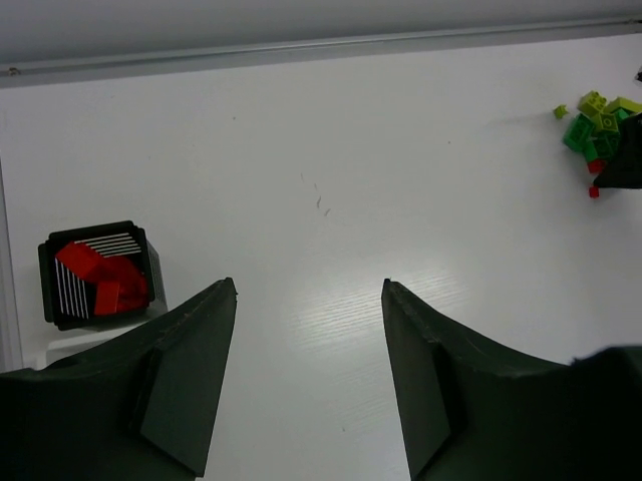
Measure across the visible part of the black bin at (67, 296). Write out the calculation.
True size ≈ 9.0 cm
Edge pixels: (92, 227), (108, 328)
Apparent size = sqrt((108 - 92)^2 + (328 - 227)^2) = 102 px
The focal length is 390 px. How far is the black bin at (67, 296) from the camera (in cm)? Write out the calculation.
Depth = focal length * true size / apparent size = 390 * 9.0 / 102 = 34.4 cm
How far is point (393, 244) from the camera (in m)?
0.519
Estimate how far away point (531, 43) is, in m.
0.678
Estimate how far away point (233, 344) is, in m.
0.443
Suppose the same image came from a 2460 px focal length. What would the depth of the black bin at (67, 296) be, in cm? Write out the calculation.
Depth = focal length * true size / apparent size = 2460 * 9.0 / 102 = 217.1 cm
